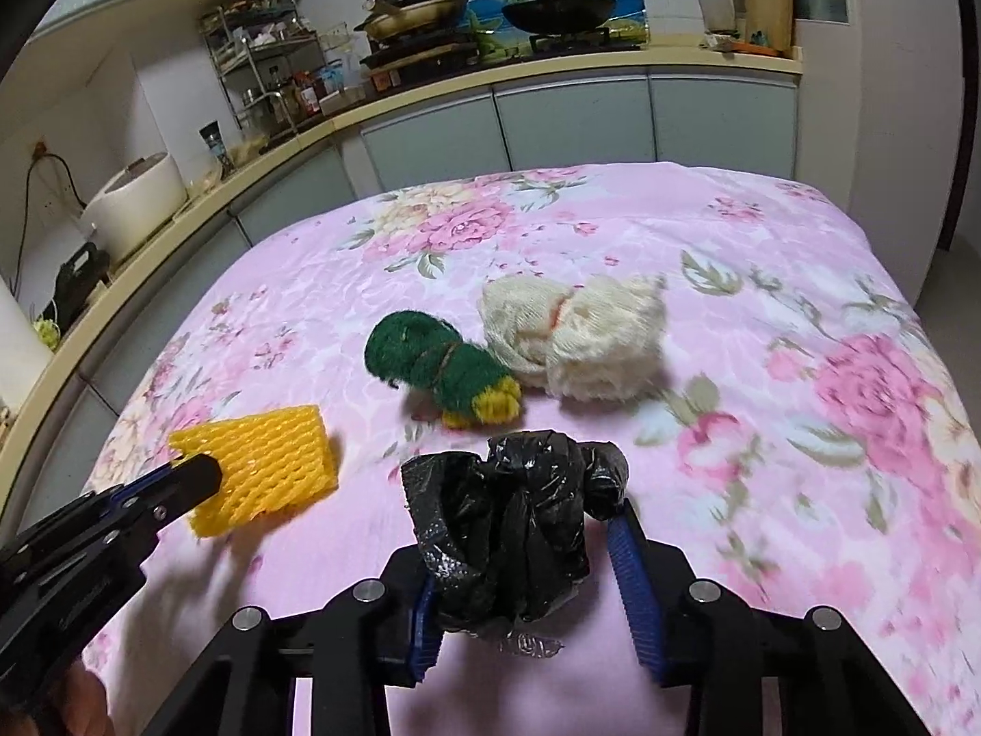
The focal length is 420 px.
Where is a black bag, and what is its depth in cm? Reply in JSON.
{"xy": [514, 509], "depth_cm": 9.3}
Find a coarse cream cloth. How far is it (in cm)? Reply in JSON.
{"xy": [583, 338], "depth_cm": 14.1}
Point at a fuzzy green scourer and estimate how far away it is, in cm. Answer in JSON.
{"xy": [432, 365], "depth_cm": 15.9}
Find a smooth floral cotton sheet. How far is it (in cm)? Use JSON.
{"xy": [781, 290], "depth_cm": 19.3}
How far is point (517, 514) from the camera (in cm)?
9.2
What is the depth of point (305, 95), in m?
0.904
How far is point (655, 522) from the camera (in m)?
0.135
